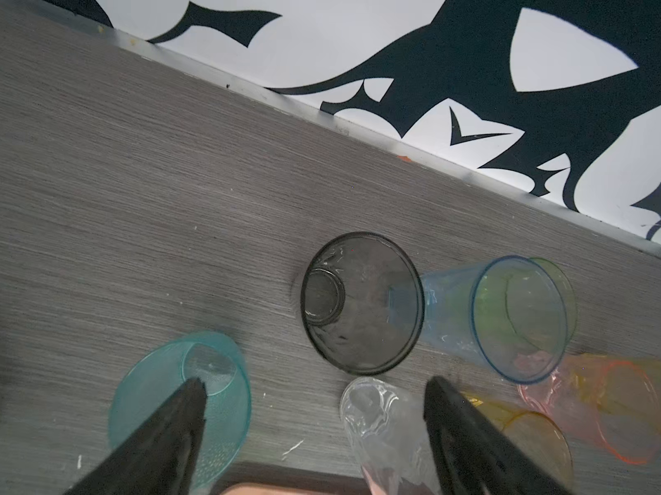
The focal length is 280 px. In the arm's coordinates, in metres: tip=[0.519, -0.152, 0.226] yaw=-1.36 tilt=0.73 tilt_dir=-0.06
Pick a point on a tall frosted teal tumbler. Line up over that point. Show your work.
Tall frosted teal tumbler: pixel (205, 354)
Spot straight below the gripper: (265, 336)
Error right in the image ≈ -0.046 m
Error up in the image ≈ 0.001 m
Image right, in the arm's axes = (cos(yaw), sin(yaw)) = (cos(-1.36), sin(-1.36)) = (0.209, -0.978)
Image up, in the arm's axes = (-sin(yaw), cos(yaw)) = (0.978, 0.209)
Move = error right × image right + error up × image up = -0.046 × (0.209, -0.978) + 0.001 × (0.978, 0.209) = (-0.009, 0.045) m
New position = tip + move = (0.519, -0.152) + (-0.009, 0.045) = (0.510, -0.107) m
Distance to move = √((-0.009)² + 0.045²) = 0.046 m
Lined up before moving (within 0.02 m)? 0.046 ≥ 0.02, so no
